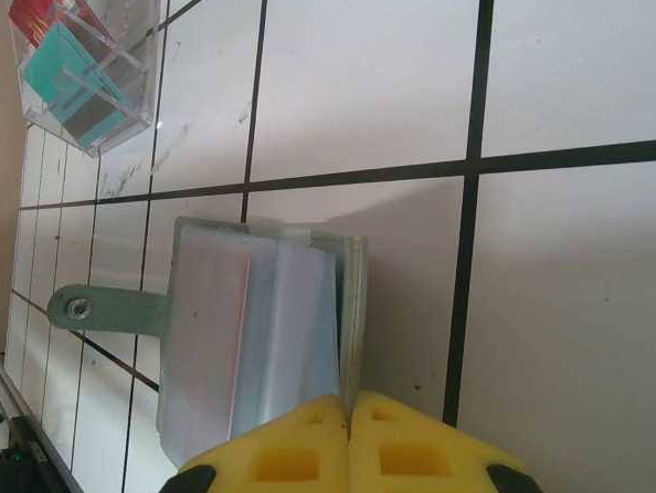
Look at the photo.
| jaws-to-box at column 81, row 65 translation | Left by 14.1 cm, then up by 6.1 cm, then forward by 18.4 cm |
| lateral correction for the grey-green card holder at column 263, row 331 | Left |
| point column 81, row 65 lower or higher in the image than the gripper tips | Higher |
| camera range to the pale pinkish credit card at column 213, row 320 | 15.1 cm |
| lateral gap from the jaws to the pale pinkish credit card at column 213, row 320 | Left by 4.6 cm |
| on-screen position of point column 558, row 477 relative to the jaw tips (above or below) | Below |
